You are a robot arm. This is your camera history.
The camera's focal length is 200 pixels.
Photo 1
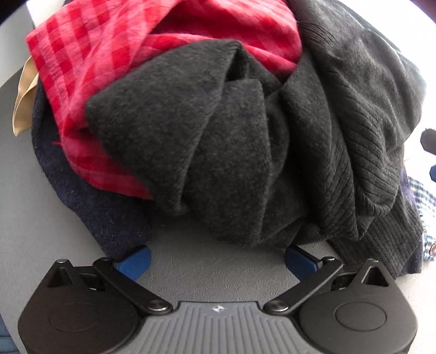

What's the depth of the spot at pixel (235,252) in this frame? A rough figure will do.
15 cm
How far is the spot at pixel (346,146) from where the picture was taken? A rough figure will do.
9 cm
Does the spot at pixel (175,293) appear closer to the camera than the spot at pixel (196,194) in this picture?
no
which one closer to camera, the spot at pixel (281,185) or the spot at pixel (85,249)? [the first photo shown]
the spot at pixel (281,185)
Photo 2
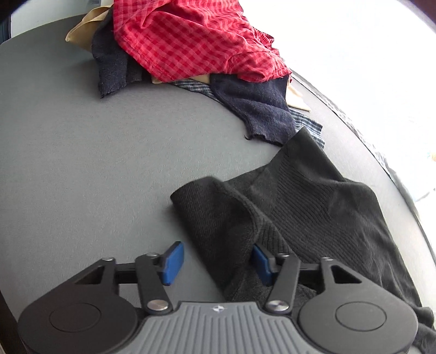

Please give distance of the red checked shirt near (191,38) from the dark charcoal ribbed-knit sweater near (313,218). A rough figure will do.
31 cm
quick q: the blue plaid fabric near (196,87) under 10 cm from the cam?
no
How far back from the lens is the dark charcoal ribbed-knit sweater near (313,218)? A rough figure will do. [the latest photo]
22 cm
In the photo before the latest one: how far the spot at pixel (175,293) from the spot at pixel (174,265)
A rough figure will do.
2 cm
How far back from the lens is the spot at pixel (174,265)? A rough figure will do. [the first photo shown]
15 cm
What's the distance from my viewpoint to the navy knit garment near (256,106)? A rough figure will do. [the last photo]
29 cm
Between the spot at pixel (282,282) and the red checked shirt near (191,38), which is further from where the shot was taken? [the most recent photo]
the red checked shirt near (191,38)
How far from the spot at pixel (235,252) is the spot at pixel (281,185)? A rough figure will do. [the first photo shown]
7 cm
